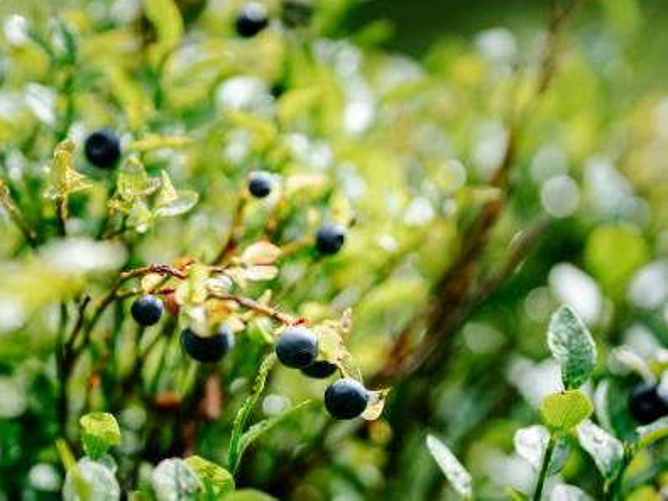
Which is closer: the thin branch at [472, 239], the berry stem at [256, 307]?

berry stem

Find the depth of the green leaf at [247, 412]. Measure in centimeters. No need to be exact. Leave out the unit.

23

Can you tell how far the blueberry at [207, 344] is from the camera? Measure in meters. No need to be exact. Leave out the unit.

0.23

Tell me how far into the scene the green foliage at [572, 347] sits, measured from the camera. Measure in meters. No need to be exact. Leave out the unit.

0.25

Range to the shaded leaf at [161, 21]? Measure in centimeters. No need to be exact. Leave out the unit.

29

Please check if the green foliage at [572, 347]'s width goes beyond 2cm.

No

